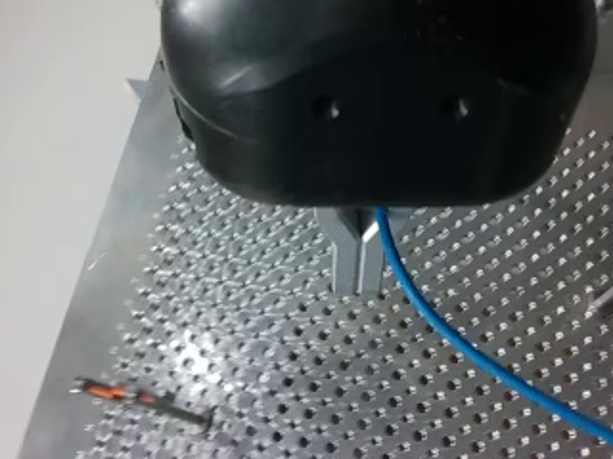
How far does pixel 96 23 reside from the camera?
619 mm

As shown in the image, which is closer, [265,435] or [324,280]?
[265,435]

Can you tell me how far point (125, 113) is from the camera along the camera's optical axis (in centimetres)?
56.8

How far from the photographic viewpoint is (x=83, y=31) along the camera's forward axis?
0.617 meters

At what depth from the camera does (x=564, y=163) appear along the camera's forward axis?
0.486 metres

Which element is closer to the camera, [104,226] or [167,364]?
[167,364]

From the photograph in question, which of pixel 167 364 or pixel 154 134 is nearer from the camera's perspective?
pixel 167 364

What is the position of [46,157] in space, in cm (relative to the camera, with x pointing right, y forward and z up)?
(-24.4, 55.4, 6.8)

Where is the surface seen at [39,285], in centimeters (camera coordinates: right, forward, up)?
(-22.8, 50.0, -4.8)

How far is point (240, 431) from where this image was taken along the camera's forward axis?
42.6cm

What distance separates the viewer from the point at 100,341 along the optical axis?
1.534 ft

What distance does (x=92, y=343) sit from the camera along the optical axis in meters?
0.467

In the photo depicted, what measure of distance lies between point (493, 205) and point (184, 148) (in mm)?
275

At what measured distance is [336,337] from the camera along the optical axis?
446 mm

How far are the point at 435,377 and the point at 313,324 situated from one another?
0.100 meters

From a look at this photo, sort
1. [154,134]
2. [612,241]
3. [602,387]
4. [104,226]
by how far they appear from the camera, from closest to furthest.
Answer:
[602,387], [612,241], [104,226], [154,134]

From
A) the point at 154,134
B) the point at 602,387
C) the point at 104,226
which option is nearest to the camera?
the point at 602,387

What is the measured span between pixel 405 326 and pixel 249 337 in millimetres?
121

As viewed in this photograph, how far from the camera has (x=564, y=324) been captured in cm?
43.2

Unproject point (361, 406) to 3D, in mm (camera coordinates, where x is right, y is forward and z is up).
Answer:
(40, 423, -130)

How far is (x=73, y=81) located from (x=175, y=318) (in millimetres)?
283

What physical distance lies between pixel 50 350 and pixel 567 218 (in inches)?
16.89

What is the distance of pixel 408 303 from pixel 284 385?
0.380 feet
